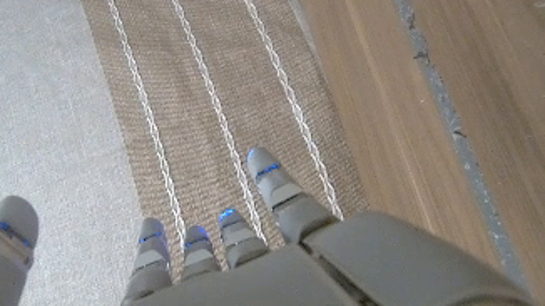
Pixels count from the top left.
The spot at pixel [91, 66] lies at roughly 24.1 inches from the camera.
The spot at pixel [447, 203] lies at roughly 13.2 inches from the camera.
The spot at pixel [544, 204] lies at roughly 9.3 inches from the camera.
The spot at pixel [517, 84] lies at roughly 9.1 inches from the camera.
